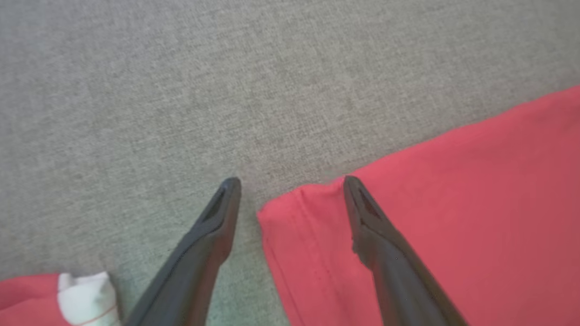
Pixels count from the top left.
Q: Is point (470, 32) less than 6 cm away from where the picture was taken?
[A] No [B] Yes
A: A
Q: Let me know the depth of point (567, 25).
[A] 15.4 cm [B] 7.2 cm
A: A
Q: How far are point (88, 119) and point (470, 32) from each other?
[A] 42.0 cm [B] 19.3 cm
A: B
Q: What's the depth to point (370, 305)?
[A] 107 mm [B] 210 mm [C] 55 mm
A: A
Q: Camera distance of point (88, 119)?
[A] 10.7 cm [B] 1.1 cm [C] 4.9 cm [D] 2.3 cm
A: A
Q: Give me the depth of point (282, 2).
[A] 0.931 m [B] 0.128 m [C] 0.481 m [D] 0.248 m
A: B
